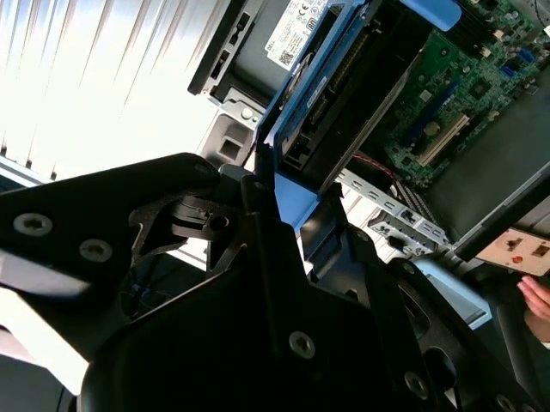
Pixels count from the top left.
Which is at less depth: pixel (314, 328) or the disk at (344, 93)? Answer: Going with pixel (314, 328).
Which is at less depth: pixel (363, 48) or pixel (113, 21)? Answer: Going with pixel (363, 48).
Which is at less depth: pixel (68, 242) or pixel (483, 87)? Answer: Going with pixel (68, 242).
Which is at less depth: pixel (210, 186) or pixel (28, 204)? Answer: Going with pixel (28, 204).
